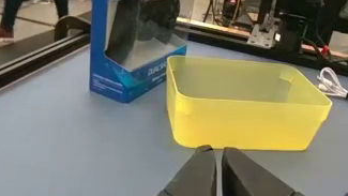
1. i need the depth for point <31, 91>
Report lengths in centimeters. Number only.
52.3
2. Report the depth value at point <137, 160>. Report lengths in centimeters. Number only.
40.6
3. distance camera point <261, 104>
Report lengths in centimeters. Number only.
41.3
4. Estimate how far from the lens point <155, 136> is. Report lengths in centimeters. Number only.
45.9
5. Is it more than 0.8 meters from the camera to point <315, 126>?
no
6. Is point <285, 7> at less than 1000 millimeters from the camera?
yes
